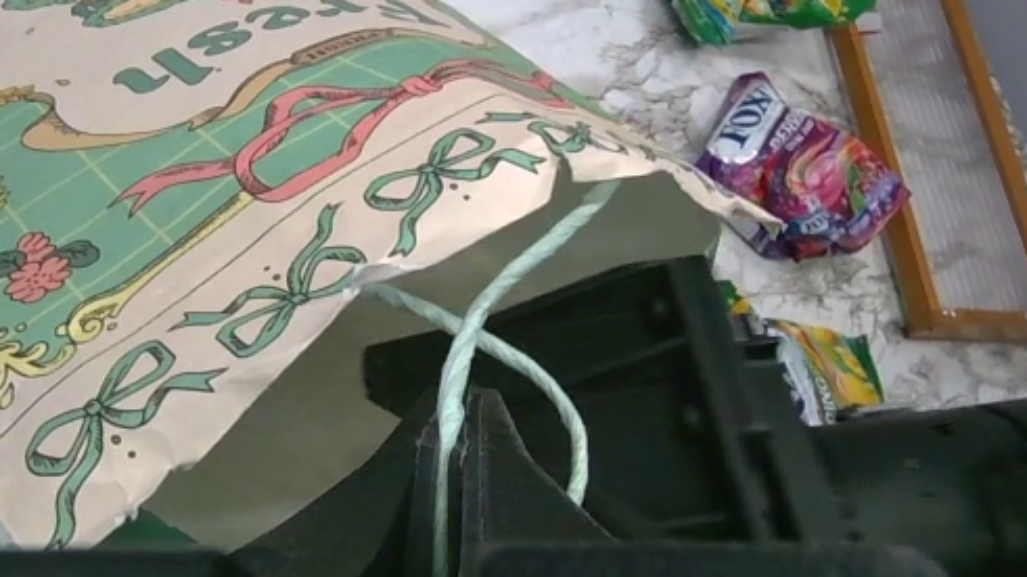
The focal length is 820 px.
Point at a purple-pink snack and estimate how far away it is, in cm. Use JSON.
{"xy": [831, 193], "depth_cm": 53.4}
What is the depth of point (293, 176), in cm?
14.3
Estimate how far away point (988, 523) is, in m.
0.17
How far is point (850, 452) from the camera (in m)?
0.18
